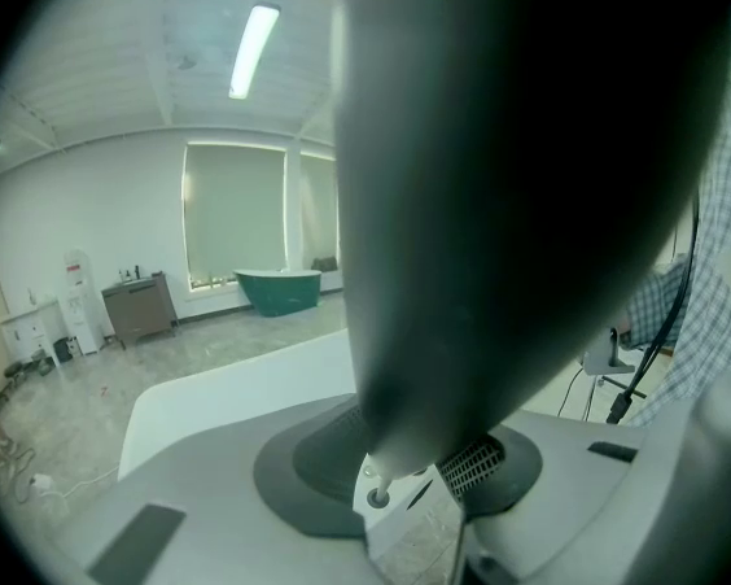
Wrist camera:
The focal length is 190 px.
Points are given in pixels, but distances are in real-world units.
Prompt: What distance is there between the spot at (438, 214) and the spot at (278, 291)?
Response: 2.88 m.

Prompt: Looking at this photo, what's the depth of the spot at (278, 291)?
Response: 2.66 m.

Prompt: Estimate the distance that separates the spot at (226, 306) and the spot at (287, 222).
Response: 1.72 m.

